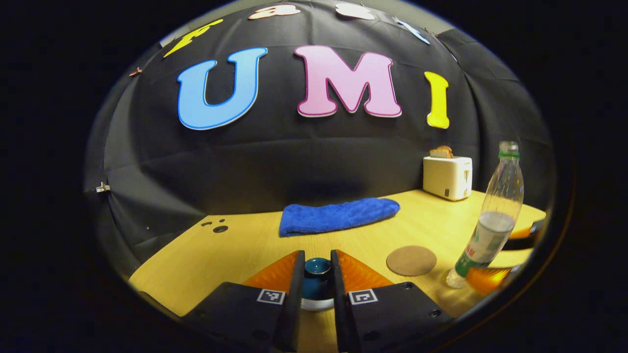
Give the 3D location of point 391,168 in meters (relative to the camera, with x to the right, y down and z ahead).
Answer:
(0.261, -0.044, 0.522)

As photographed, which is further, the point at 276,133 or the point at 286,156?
the point at 286,156

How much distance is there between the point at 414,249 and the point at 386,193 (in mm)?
348

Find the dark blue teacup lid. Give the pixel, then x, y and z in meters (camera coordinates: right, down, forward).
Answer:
[317,267], at (0.000, 0.083, 0.115)

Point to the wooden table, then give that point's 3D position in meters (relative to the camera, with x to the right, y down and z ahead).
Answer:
(235, 254), at (-0.185, 0.192, 0.288)

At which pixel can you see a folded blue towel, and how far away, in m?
[338, 215], 0.448 m

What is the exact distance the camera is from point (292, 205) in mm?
527

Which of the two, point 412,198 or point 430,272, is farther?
point 412,198

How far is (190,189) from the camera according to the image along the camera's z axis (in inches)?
17.44

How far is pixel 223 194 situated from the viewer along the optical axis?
0.478 metres

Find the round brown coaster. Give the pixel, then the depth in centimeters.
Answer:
[411, 260], 21.2 centimeters

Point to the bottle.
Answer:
(490, 220)

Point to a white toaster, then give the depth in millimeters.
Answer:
[447,177], 411 millimeters

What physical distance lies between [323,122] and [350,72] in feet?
0.695

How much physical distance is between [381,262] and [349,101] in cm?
46.3

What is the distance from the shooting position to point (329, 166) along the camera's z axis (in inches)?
19.08

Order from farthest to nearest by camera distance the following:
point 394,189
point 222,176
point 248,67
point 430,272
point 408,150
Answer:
1. point 394,189
2. point 408,150
3. point 222,176
4. point 248,67
5. point 430,272

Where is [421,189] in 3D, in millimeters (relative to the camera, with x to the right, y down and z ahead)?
(448, 50, 583)

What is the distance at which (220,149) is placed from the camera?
0.403 metres

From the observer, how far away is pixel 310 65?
1.153 ft

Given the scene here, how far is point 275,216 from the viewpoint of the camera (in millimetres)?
506

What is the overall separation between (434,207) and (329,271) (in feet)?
1.537

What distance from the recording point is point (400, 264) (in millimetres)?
209
